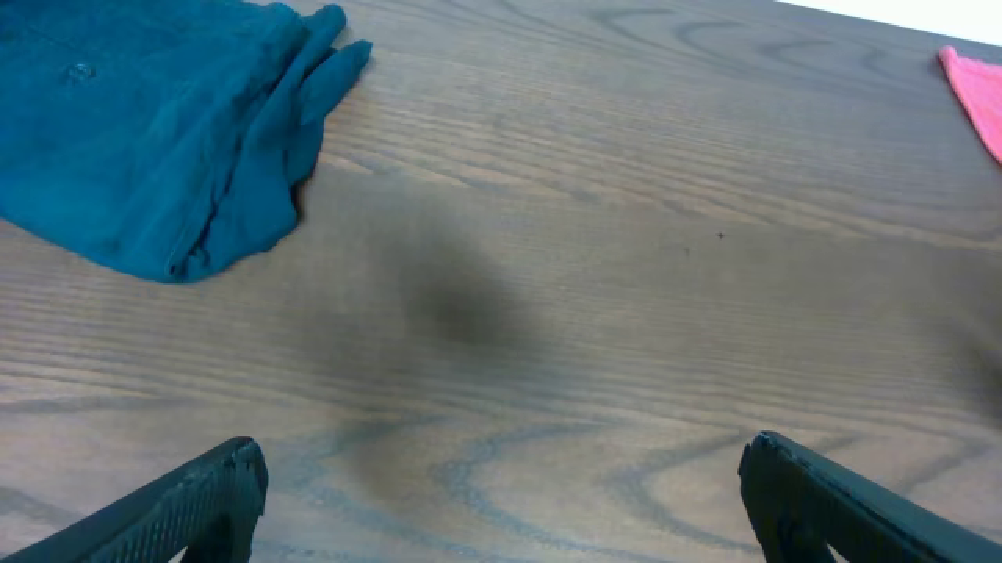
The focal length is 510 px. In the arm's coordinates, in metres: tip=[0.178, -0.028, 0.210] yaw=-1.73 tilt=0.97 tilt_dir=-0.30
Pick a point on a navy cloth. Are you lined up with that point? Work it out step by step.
Navy cloth: at (168, 94)
Where the gripper would land if lowered vertically: (421, 524)
Offset right in the picture ≈ -0.203 m
Offset up in the picture ≈ 0.267 m
Picture right, in the arm's axes = (cos(yaw), sin(yaw)) = (cos(-1.73), sin(-1.73)) = (-0.159, -0.987)
Picture up, in the arm's axes = (-sin(yaw), cos(yaw)) = (0.987, -0.159)
Move = offset right · picture right + offset up · picture up = -0.203 · (-0.159, -0.987) + 0.267 · (0.987, -0.159) = (0.296, 0.158) m
New position = tip + move = (0.178, -0.028) + (0.296, 0.158) = (0.474, 0.130) m
Distance to move = √(0.296² + 0.158²) = 0.336 m
Lined up (within 0.02 m)? 0.336 ≥ 0.02, so no
